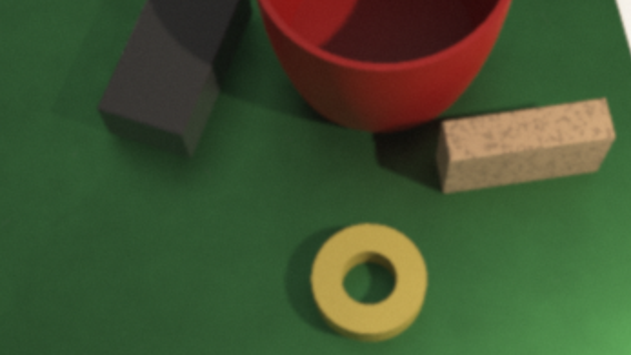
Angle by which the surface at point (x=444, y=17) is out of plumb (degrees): 90
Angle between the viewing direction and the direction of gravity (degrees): 23
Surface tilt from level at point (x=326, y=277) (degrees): 0
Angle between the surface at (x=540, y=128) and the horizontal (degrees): 0
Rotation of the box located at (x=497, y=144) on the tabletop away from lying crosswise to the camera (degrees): 8
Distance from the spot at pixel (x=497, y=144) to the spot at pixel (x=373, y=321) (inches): 4.7
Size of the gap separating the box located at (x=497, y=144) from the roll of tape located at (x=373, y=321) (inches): 1.6
